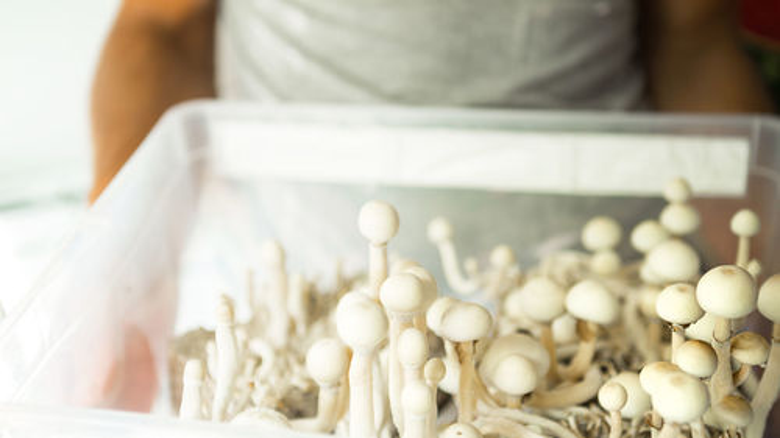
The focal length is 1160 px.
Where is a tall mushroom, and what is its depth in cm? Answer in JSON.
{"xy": [378, 237], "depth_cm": 60.3}
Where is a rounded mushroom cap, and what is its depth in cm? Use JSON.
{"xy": [514, 348], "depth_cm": 63.8}
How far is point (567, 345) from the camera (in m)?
0.751
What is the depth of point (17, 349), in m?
0.657
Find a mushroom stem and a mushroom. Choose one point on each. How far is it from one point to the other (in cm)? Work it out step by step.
Mushroom stem: pixel (465, 382), depth ≈ 62.6 cm
Mushroom: pixel (400, 318), depth ≈ 58.1 cm
Offset across the image ≈ 5.2 cm
Depth offset = 62.6 - 58.1 = 4.5 cm
Total distance = √(offset across the image² + depth offset²) = √(5.2² + 4.5²) = 6.9 cm
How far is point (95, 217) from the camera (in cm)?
76.3
